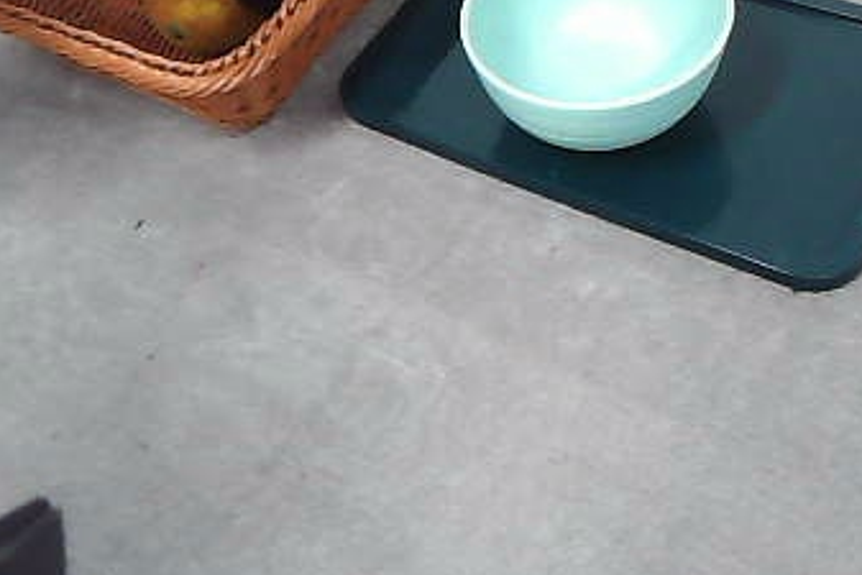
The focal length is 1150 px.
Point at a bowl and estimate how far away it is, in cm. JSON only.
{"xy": [599, 24], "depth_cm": 55.9}
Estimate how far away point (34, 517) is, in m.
0.117
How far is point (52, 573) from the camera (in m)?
0.122
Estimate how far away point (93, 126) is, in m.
0.590
